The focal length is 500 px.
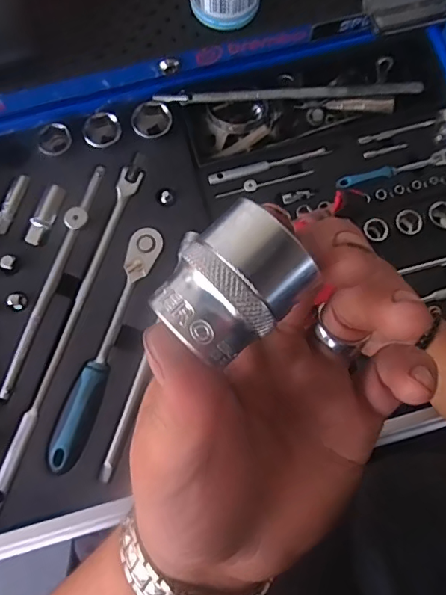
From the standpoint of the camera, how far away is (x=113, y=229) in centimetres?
49.9

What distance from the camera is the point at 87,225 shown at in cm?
49.5

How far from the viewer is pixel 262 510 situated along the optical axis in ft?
0.60

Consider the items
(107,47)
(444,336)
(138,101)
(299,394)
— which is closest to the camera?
(299,394)

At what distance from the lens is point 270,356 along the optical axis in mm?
179

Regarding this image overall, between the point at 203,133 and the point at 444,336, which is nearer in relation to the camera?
the point at 444,336

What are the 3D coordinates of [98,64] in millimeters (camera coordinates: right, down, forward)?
(-114, -213, 451)

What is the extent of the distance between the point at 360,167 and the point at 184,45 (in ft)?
0.69

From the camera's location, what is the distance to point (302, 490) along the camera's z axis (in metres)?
0.19

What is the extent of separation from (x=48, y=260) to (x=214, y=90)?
0.24 meters

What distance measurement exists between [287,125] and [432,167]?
158 millimetres

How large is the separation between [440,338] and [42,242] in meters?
0.38

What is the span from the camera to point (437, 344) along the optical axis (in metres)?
0.39

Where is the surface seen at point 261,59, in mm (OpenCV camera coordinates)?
(38, -235, 485)

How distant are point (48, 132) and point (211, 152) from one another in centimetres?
16.9

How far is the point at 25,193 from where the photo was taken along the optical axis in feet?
1.66

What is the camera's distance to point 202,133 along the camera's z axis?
1.733 feet

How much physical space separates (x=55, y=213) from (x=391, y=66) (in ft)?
1.26

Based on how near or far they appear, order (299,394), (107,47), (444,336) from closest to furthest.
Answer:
(299,394)
(444,336)
(107,47)

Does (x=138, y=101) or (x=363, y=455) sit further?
(x=138, y=101)

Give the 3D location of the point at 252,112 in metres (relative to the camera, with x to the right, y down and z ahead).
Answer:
(0.032, -0.198, 0.527)

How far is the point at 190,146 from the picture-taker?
0.51 metres

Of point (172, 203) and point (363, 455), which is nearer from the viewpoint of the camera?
point (363, 455)
